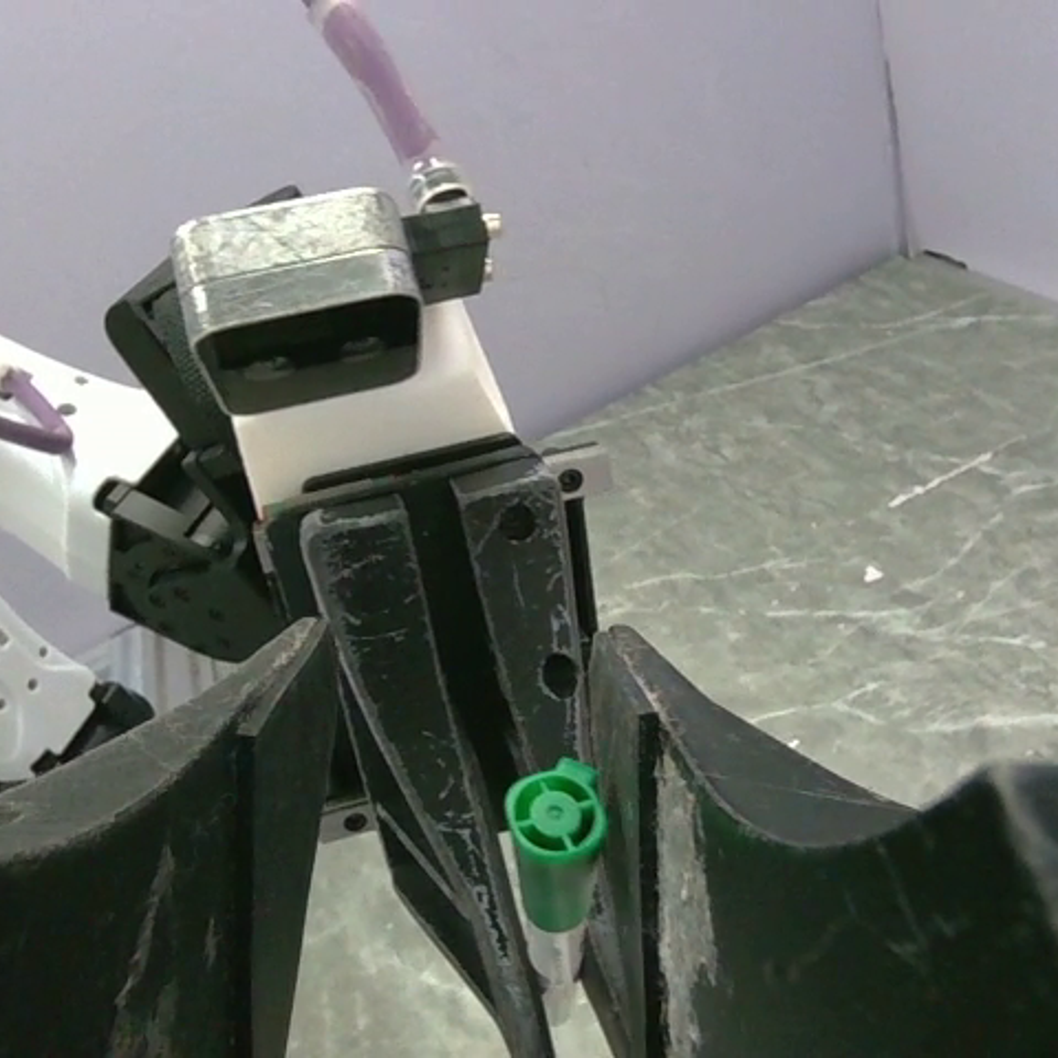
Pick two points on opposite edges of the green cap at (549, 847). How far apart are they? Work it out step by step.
Physical span ≈ 1.1 cm
Opposite edges: (515, 854), (602, 838)
Span in the image = √((602 − 515)² + (854 − 838)²) = 88 px
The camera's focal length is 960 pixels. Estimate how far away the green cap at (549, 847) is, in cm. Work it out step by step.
Distance from the camera = focal length × physical span / span in the image = 960 × 1.1 / 88 = 12.0 cm
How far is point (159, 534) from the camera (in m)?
0.306
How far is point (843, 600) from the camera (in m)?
0.588
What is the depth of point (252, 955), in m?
0.101
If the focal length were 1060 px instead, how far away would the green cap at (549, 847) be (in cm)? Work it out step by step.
Distance from the camera = focal length × physical span / span in the image = 1060 × 1.1 / 88 = 13.2 cm
